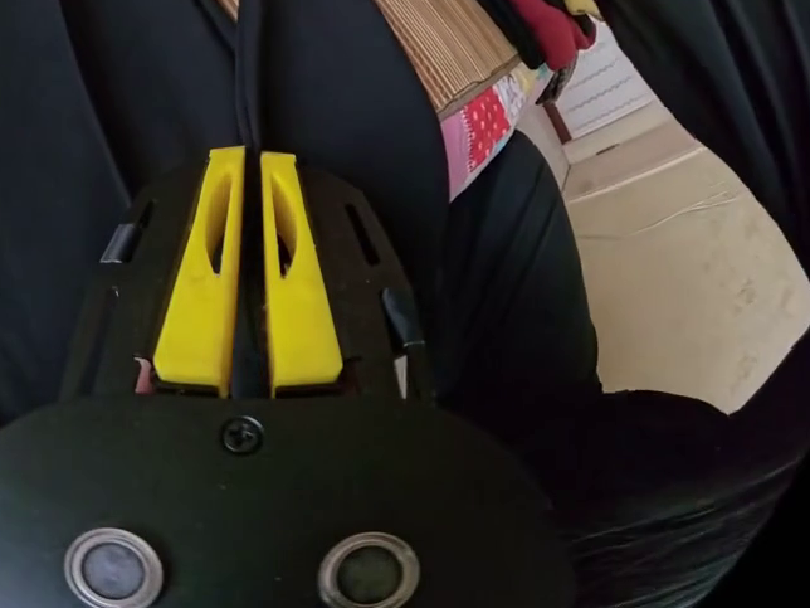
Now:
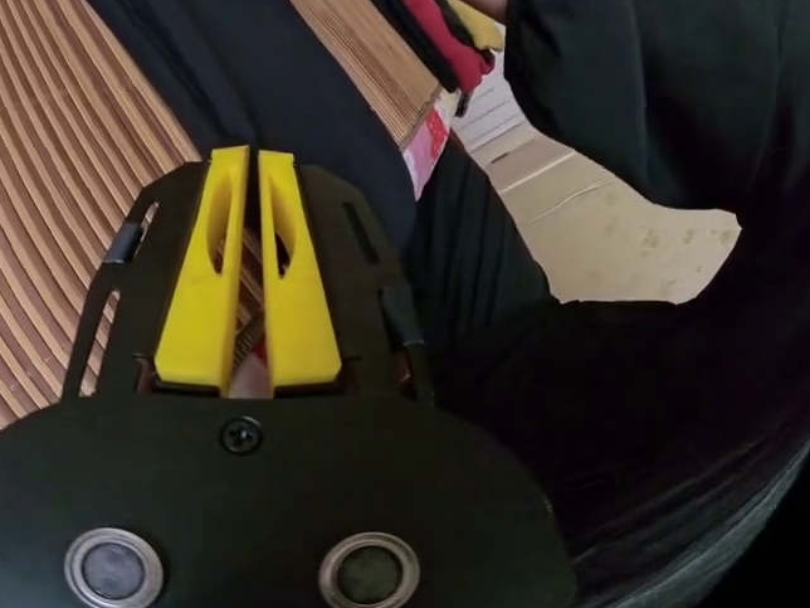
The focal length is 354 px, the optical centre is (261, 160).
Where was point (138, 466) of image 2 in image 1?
on the gripper
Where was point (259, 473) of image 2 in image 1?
on the gripper
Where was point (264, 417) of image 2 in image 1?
on the gripper
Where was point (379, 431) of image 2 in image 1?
on the gripper
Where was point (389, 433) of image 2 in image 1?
on the gripper
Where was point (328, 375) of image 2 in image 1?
on the gripper
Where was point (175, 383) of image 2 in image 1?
on the gripper
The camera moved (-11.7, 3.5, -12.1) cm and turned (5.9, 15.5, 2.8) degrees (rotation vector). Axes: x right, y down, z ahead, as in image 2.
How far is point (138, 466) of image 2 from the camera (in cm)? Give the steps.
Same point in image 1: it moves with the camera, so can't triangulate
Depth ≈ 4.1 cm
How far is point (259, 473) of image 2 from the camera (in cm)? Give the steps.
Same point in image 1: it moves with the camera, so can't triangulate
Depth ≈ 4.1 cm
